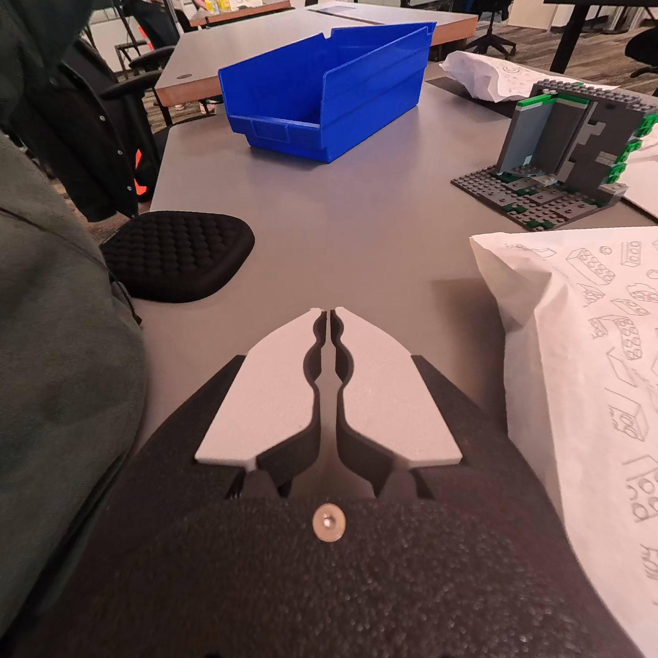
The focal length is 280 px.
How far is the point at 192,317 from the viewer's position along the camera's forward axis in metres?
0.25

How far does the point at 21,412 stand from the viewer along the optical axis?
0.434 ft

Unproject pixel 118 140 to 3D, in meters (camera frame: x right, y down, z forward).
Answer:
(-0.750, -0.670, 0.983)

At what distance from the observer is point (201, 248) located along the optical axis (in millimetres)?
280

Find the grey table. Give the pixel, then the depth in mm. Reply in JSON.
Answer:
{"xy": [357, 231], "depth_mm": 298}

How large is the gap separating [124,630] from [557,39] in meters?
5.54

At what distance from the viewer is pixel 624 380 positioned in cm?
11.7

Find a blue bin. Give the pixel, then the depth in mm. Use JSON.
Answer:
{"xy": [329, 92], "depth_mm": 338}

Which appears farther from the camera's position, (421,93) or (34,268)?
(421,93)

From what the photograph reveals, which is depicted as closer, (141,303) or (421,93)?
(141,303)

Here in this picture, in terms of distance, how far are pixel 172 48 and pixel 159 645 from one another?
174.3 cm

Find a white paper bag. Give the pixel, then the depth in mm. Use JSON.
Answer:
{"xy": [586, 355], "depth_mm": 123}

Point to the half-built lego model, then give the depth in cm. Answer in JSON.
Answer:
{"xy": [569, 156], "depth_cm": 28.2}

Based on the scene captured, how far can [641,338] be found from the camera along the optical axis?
0.488 feet

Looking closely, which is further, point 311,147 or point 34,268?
point 311,147

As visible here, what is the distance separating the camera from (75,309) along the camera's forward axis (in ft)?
0.57

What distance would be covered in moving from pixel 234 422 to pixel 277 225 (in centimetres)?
29.4

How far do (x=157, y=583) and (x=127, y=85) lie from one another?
1.28 meters

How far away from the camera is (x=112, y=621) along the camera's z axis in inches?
1.54

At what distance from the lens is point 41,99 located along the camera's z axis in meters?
0.84

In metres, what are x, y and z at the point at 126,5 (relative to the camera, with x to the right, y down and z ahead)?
(-1.192, -1.899, 1.623)
